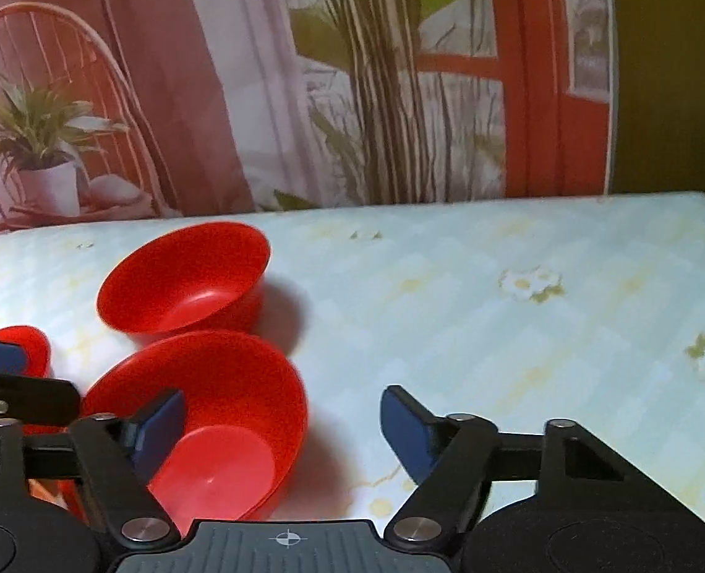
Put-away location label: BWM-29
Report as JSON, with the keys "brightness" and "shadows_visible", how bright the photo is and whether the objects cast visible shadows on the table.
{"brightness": "well lit", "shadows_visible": true}

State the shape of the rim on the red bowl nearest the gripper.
Round, seen as an oval

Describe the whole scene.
Red bowls sit on the left side of a pale, flower-patterned tabletop, with a dark two-fingered gripper in the foreground. Behind the table is a backdrop picturing a wicker chair, a potted plant, curtains and a red-framed door or window. The right side of the table is mostly clear.

If you measured straight from the printed backdrop at pixel 243,39 to the bowls at pixel 232,446 with a ruler, what would you get?
37.5 centimeters

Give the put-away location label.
The put-away location label is BWM-29.

